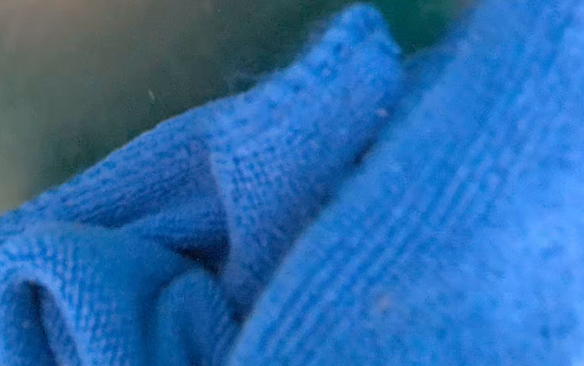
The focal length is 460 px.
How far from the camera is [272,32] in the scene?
0.278 feet

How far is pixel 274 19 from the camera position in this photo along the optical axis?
0.274ft

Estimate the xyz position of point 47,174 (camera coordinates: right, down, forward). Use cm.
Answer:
(-5.4, -0.2, 9.2)

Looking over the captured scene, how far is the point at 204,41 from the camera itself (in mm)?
84

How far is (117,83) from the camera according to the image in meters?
0.085

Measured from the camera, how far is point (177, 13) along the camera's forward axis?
0.080 meters

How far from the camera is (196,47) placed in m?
0.084

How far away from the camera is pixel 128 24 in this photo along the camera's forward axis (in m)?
0.080

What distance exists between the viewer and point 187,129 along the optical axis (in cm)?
8.1

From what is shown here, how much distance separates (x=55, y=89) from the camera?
0.084 metres

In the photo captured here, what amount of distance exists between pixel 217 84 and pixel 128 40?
19mm

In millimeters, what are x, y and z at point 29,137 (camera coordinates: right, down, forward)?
(-55, -9, 88)

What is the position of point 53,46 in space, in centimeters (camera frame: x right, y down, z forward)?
(-4.6, -2.5, 8.0)
